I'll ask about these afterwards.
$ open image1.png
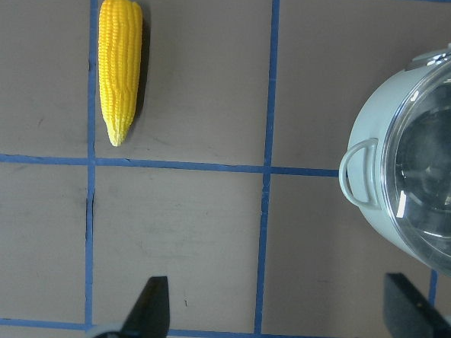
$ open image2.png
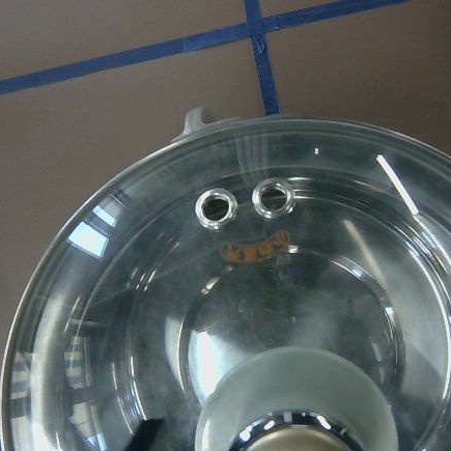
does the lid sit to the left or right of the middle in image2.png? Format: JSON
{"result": "right"}
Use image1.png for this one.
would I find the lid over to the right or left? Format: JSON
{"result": "right"}
